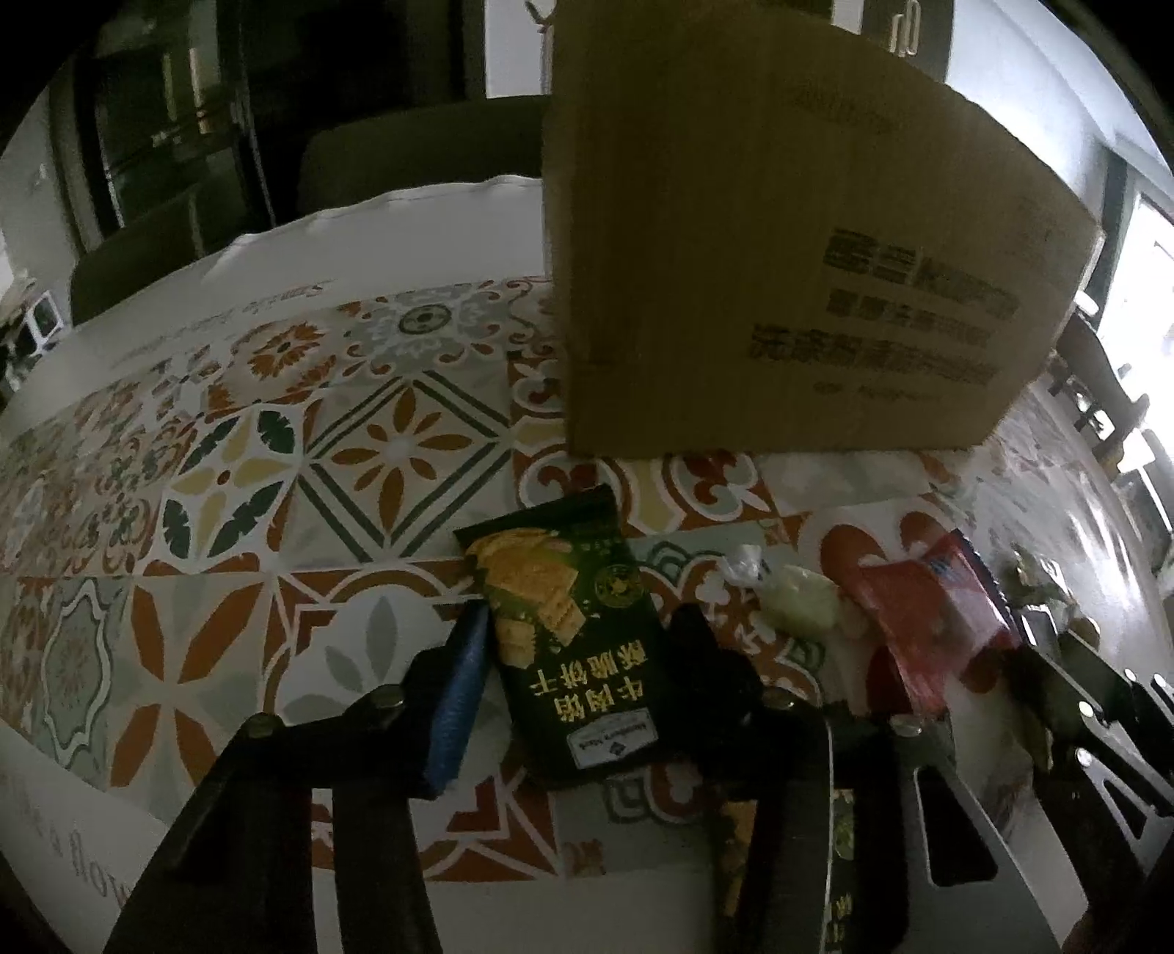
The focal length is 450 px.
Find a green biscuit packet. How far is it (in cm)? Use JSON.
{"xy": [567, 646], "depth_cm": 11.0}
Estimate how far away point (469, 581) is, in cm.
13.4
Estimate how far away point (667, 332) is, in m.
0.116
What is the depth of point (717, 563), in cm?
13.8
